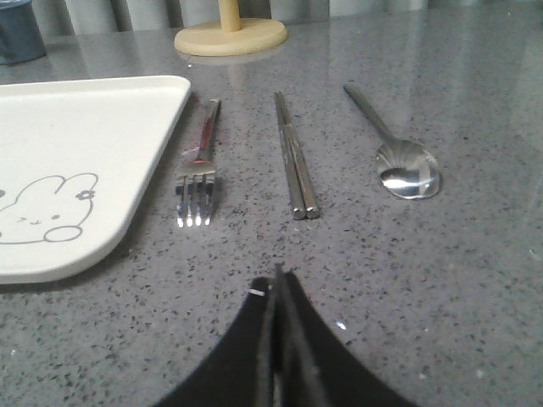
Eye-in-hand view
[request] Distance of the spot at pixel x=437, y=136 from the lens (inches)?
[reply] 11.5
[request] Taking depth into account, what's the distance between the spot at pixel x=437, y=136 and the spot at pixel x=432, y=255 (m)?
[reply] 0.125
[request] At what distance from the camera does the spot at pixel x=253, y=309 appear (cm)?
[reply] 9.3
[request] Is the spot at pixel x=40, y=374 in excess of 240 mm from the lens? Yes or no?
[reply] no
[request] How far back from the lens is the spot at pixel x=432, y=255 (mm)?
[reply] 197
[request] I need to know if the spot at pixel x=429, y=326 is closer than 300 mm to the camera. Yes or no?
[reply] yes
